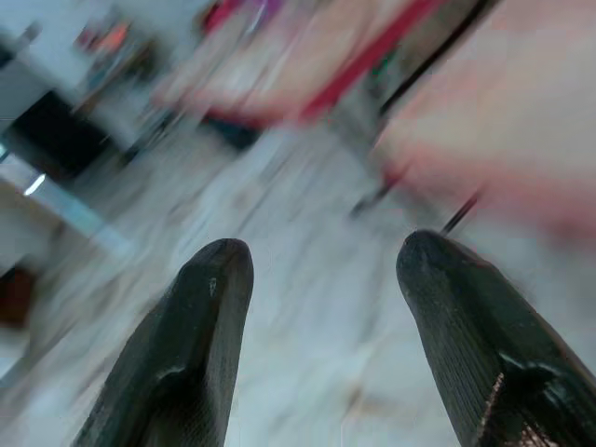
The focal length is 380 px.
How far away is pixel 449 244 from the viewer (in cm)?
10.9

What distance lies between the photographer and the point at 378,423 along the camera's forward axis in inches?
33.19

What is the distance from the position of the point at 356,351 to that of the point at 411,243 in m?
0.929

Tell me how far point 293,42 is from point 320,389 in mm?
845

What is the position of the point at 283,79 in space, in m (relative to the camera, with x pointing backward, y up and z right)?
(-0.335, 0.132, -0.017)

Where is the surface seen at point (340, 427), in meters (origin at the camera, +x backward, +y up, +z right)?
(-0.883, -0.469, 0.089)

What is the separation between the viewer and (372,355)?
0.955 m

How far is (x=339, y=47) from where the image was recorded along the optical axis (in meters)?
0.319

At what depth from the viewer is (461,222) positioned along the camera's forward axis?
42.25 inches

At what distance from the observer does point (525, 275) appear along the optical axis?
896 mm

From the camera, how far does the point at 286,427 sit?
959mm

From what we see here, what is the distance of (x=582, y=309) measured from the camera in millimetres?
814

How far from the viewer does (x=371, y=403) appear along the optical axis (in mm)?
879

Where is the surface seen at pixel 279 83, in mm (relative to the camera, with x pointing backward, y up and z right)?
(-332, 127, -20)

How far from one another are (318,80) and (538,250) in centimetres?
83.4
